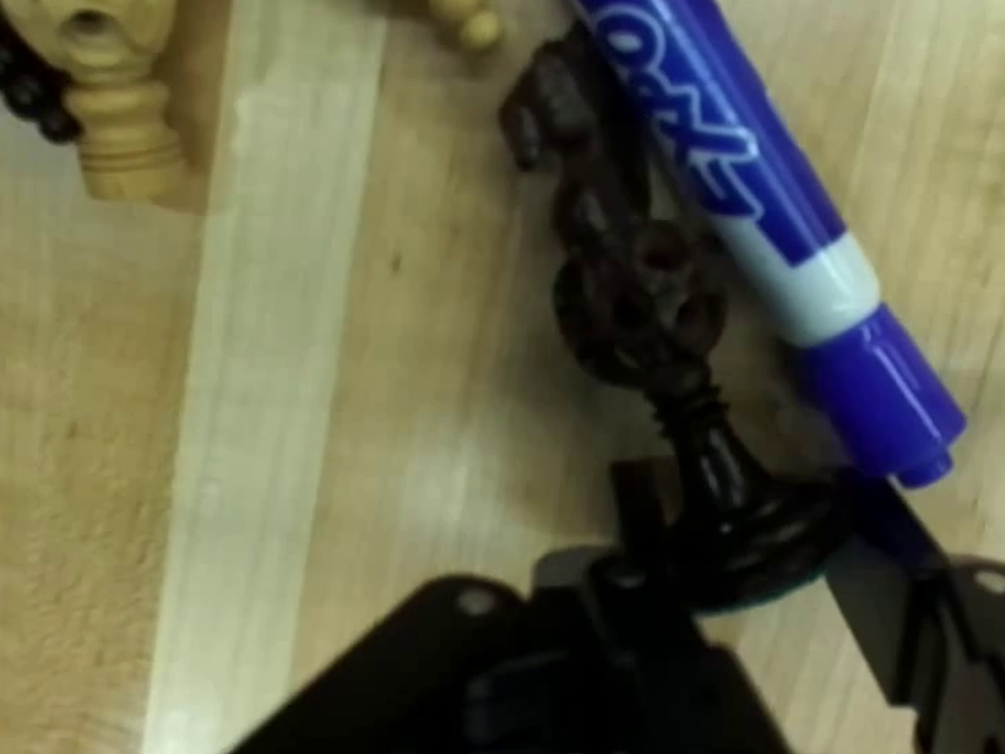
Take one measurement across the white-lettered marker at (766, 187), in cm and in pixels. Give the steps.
Real size ~ 1.6 cm
Edge pixels: (712, 220), (809, 162)
Size in pixels = sqrt((809 - 712)**2 + (220 - 162)**2) = 113 px
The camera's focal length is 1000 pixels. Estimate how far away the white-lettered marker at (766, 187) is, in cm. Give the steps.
Distance = focal length * real size / size in pixels = 1000 * 1.6 / 113 = 14.2 cm
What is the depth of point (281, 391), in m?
0.17
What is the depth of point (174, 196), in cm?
17.0
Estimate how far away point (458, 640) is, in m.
0.11
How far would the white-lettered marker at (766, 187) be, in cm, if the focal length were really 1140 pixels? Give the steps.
Distance = focal length * real size / size in pixels = 1140 * 1.6 / 113 = 16.1 cm
